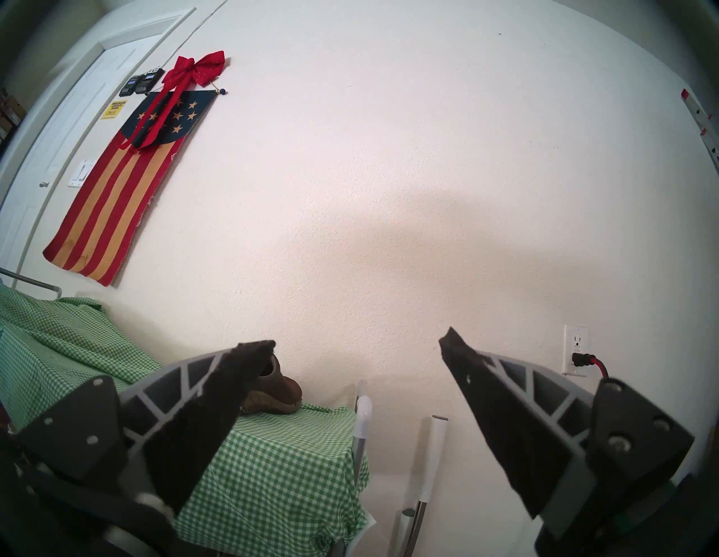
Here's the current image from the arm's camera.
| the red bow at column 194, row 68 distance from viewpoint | 86.3 centimetres |
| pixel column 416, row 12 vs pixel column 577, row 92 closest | Pixel column 577, row 92 |
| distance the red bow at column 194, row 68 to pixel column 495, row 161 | 108.8 centimetres |
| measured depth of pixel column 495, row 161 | 70.3 centimetres |
